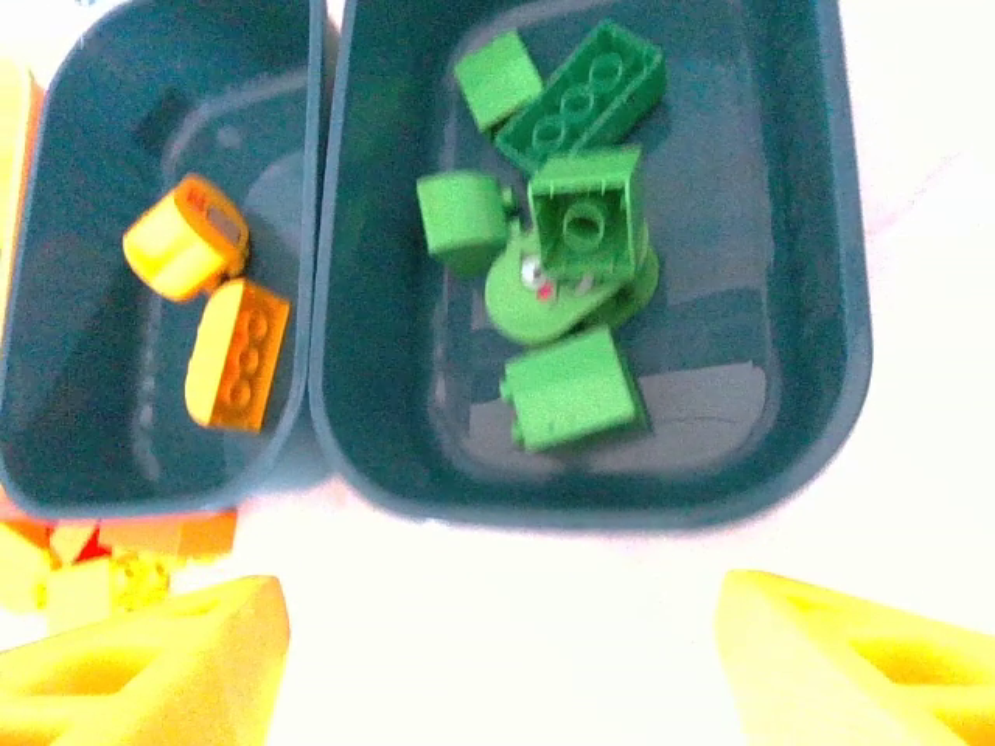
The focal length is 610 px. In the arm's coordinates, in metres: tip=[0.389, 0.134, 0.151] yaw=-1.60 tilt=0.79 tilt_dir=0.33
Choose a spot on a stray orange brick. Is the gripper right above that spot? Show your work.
Stray orange brick: pixel (178, 536)
Spot straight below the gripper: (628, 568)
Error right in the image ≈ -0.181 m
Error up in the image ≈ 0.013 m
Image right, in the arm's axes = (cos(yaw), sin(yaw)) = (cos(-1.60), sin(-1.60)) = (-0.029, -1.000)
Image up, in the arm's axes = (-sin(yaw), cos(yaw)) = (1.000, -0.029)
Move = error right × image right + error up × image up = -0.181 × (-0.029, -1.000) + 0.013 × (1.000, -0.029) = (0.018, 0.181) m
New position = tip + move = (0.389, 0.134) + (0.018, 0.181) = (0.407, 0.315) m
Distance to move = √(0.018² + 0.181²) = 0.182 m
Lined up (within 0.02 m)? 0.182 ≥ 0.02, so no
